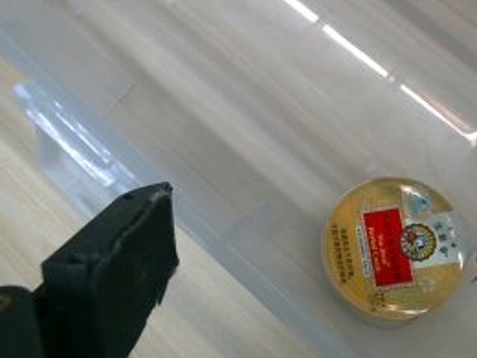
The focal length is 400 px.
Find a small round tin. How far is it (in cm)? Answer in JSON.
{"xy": [395, 246], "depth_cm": 19.3}
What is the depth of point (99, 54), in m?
0.245
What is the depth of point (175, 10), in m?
0.247
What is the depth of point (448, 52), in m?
0.236
